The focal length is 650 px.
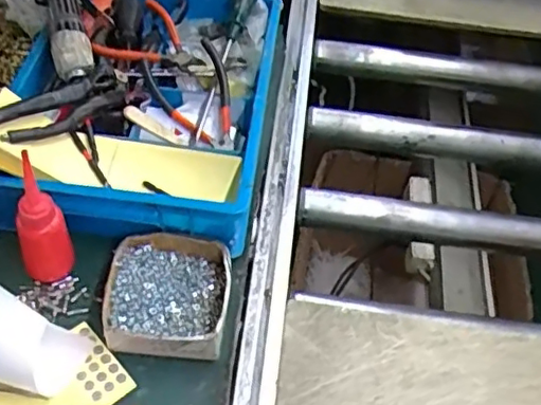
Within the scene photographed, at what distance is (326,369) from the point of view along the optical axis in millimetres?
627

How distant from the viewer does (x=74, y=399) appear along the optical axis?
56.4 cm

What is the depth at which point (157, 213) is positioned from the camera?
615 mm

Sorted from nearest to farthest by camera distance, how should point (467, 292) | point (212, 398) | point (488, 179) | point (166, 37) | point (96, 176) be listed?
point (212, 398), point (96, 176), point (166, 37), point (467, 292), point (488, 179)

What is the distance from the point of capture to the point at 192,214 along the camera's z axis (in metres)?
0.62

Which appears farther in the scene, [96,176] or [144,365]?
[96,176]

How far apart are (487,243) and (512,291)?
286 mm

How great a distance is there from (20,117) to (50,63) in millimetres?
156

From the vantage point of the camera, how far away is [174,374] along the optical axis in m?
0.59

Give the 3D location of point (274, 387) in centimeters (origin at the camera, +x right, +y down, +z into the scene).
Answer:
(0.4, 17.4, 60.9)

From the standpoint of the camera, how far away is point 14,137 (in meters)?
0.60

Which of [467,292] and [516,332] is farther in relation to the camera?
[467,292]

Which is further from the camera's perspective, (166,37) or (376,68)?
(376,68)

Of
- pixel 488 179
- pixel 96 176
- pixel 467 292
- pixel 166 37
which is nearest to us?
pixel 96 176

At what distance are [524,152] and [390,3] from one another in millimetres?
329

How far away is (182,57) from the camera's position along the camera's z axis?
2.471 feet

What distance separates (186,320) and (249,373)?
8.0 cm

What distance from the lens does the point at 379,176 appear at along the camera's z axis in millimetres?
1271

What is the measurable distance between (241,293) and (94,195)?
7.06 inches

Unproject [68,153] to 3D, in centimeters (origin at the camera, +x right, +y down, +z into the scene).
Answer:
(-20.3, -4.9, 64.0)

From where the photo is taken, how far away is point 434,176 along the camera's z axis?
1.10 m

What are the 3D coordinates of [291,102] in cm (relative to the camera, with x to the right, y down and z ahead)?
(2.8, -13.4, 86.0)

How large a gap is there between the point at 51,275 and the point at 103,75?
0.723ft
